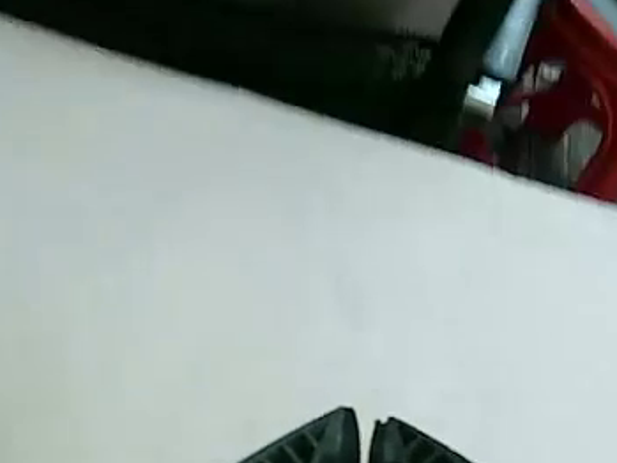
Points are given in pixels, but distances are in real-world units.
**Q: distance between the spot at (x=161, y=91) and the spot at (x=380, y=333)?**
about 16.9 centimeters

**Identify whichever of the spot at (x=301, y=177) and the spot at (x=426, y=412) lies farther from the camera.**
the spot at (x=301, y=177)

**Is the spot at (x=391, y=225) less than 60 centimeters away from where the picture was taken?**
yes

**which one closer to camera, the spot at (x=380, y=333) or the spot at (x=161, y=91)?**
the spot at (x=380, y=333)

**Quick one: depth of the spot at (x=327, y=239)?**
about 38.5 centimeters

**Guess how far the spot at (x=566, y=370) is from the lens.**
about 36.9 centimeters

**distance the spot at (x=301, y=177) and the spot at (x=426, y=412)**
about 13.6 centimeters

